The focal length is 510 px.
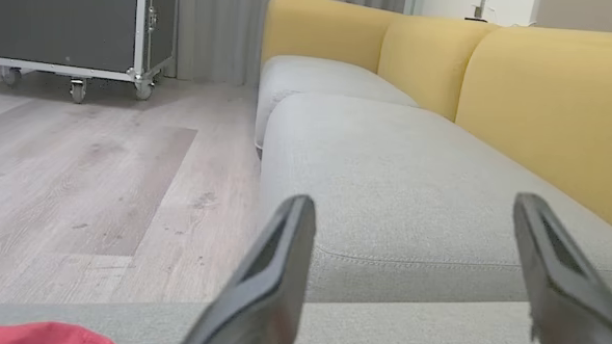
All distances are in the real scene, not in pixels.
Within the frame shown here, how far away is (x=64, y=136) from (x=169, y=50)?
1297 mm

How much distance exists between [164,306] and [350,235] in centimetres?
26.6

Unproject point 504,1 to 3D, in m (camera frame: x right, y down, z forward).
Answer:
(0.813, -0.710, 1.986)

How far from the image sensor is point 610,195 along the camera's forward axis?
0.844 m

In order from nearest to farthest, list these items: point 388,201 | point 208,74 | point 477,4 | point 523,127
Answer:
point 388,201 → point 523,127 → point 477,4 → point 208,74

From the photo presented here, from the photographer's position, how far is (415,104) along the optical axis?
1.766 metres

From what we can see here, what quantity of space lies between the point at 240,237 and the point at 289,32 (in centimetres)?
160.8

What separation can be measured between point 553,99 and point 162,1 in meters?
2.258

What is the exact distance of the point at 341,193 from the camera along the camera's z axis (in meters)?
0.731

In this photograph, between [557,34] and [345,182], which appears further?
[557,34]

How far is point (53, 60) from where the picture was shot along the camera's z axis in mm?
2404

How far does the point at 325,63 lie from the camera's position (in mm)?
2466

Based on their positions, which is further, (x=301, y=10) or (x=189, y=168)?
(x=301, y=10)

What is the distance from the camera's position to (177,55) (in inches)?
137.54

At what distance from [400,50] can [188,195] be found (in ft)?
4.004

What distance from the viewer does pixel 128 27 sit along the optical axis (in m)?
2.392

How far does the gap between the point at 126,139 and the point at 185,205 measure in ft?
2.112

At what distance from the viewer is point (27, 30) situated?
7.751ft

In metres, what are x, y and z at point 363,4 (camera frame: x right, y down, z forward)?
(0.393, -1.151, 3.482)

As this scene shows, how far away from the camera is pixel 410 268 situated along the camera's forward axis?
23.49 inches

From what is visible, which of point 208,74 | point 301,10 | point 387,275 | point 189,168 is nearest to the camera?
point 387,275

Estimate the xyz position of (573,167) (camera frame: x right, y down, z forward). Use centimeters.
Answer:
(54.9, -0.8, 97.0)

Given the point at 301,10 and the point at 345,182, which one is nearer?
the point at 345,182
